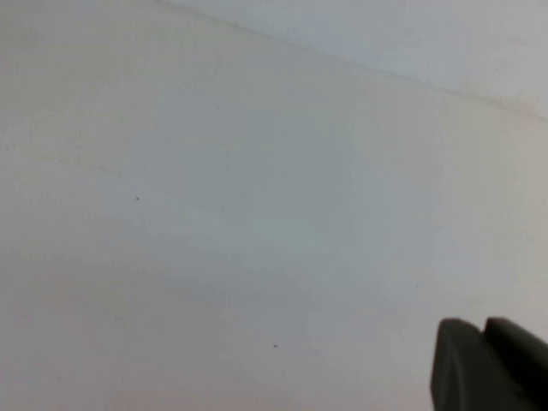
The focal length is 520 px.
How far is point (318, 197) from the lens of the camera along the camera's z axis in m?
0.392

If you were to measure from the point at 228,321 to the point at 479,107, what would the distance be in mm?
483

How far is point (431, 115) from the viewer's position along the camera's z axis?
0.569 meters

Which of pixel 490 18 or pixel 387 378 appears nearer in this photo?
pixel 387 378

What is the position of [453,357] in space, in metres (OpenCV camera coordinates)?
(0.034, 0.027, 0.099)

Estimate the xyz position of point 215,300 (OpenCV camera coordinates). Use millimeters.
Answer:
(-32, 47, 290)

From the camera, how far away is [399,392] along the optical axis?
0.292 metres

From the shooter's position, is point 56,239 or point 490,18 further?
point 490,18

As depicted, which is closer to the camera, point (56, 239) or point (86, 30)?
point (56, 239)

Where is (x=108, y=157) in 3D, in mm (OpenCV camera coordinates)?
(-107, -39, 340)

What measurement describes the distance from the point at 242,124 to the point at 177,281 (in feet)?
0.577

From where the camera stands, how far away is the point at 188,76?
444 millimetres

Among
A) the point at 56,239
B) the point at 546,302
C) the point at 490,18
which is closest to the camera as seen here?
the point at 56,239

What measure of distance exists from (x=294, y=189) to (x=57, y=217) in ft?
0.553

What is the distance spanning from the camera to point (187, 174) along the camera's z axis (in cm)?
35.6

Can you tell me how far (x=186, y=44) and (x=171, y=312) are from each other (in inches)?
11.62

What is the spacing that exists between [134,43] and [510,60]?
0.435 metres

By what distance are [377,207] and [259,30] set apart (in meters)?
0.261

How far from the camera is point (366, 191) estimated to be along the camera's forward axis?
16.61 inches

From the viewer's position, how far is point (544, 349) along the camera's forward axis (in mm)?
99

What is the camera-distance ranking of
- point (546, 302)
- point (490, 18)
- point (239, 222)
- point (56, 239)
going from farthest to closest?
1. point (490, 18)
2. point (546, 302)
3. point (239, 222)
4. point (56, 239)

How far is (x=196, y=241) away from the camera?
1.037 feet

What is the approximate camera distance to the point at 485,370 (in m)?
0.091
